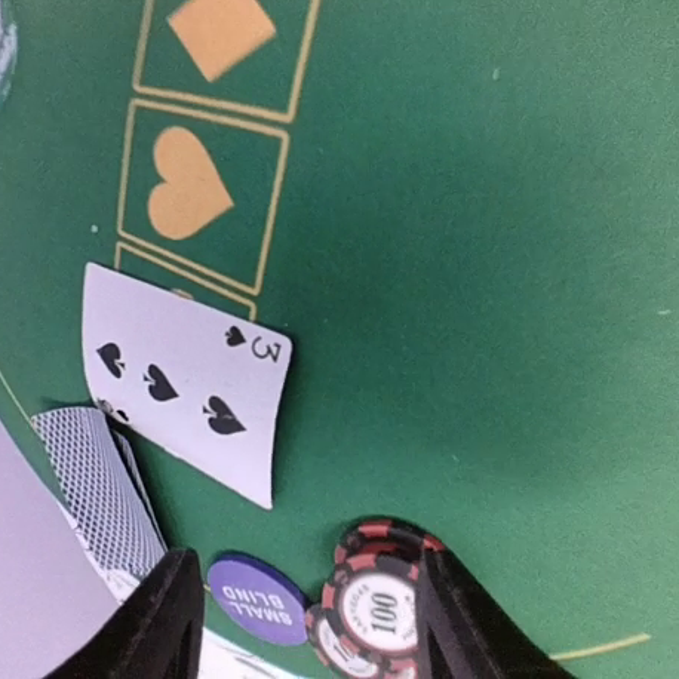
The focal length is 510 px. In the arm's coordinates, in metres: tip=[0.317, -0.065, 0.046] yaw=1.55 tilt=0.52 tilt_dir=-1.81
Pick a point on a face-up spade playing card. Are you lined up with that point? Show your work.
Face-up spade playing card: pixel (197, 386)
Spot straight below the gripper: (386, 466)
Offset right in the image ~ -0.058 m
Offset up in the image ~ 0.012 m
Image right, in the arm's axes = (cos(yaw), sin(yaw)) = (cos(1.55), sin(1.55)) = (0.021, 1.000)
Image up, in the arm's axes = (-sin(yaw), cos(yaw)) = (-1.000, 0.021)
Move = offset right * image right + offset up * image up = -0.058 * (0.021, 1.000) + 0.012 * (-1.000, 0.021) = (-0.013, -0.058) m
Target = tip + move = (0.317, -0.065) + (-0.013, -0.058) = (0.304, -0.123) m
Distance to move = sqrt((-0.013)**2 + (-0.058)**2) = 0.059 m
Lined up (within 0.02 m)? 0.059 >= 0.02, so no
